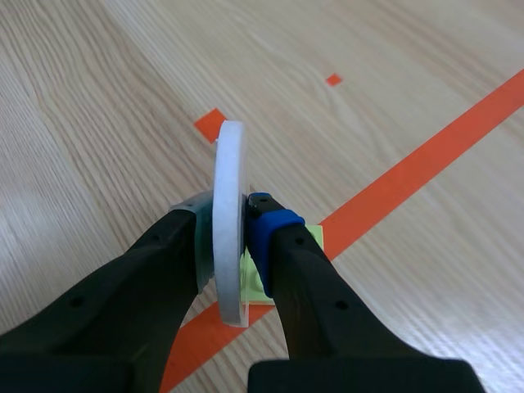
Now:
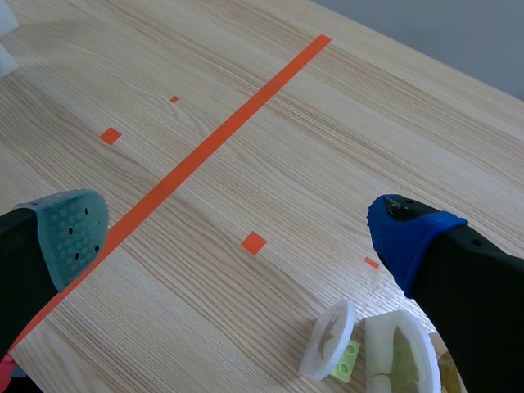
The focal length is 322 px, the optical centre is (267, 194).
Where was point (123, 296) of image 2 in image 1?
out of view
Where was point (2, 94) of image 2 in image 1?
[60, 21]
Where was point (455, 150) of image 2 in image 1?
out of view
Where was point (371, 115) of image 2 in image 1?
out of view
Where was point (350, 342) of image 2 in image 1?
out of view
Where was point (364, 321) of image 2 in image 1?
out of view
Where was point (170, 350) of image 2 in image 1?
out of view
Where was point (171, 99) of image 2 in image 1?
[328, 79]
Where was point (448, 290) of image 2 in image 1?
on the gripper
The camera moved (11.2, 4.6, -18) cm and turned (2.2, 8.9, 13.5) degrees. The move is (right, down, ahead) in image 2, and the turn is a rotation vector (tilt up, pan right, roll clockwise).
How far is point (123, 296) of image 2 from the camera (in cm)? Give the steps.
Same point in image 1: out of view, so can't triangulate
Depth ≈ 29.8 cm
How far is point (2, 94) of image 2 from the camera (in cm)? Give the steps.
Same point in image 1: (60, 21)
Lens distortion: too large to triangulate
Depth ≈ 40.1 cm
